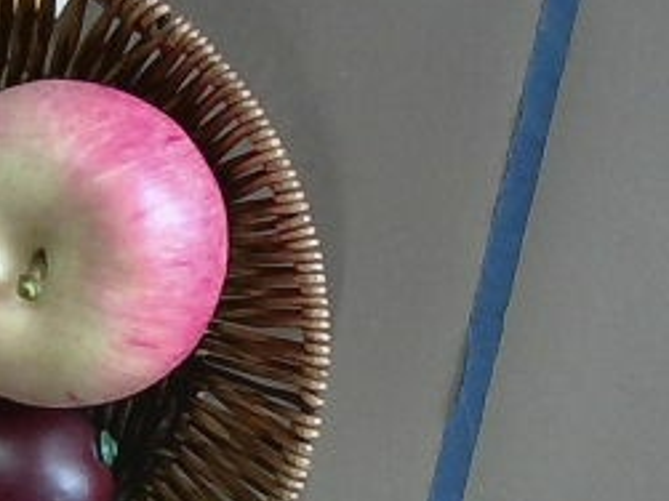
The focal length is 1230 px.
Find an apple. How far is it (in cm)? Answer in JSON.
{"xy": [65, 217], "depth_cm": 28.3}
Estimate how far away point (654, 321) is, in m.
0.364
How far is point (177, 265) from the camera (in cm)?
28.8
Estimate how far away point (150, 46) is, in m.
0.323
